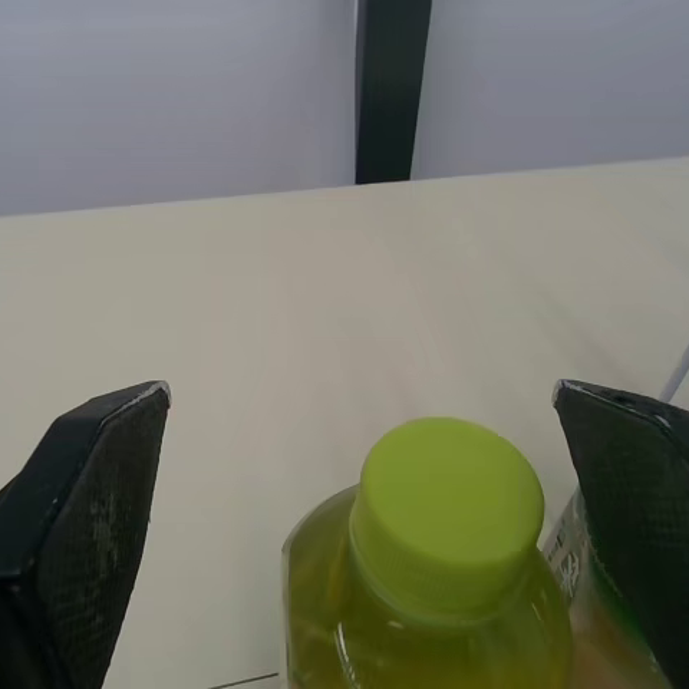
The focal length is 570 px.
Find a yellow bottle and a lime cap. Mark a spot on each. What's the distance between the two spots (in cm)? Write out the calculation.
Yellow bottle: at (421, 587), depth ≈ 8.6 cm
Lime cap: at (447, 517), depth ≈ 8.4 cm
Gap across the image ≈ 1.2 cm
Depth gap = 8.6 - 8.4 = 0.2 cm
Distance = sqrt(gap across the image^2 + depth gap^2) = sqrt(1.2^2 + 0.2^2) = 1.2 cm
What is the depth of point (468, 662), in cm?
9.3
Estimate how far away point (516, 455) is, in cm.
9.0
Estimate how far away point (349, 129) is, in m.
0.629
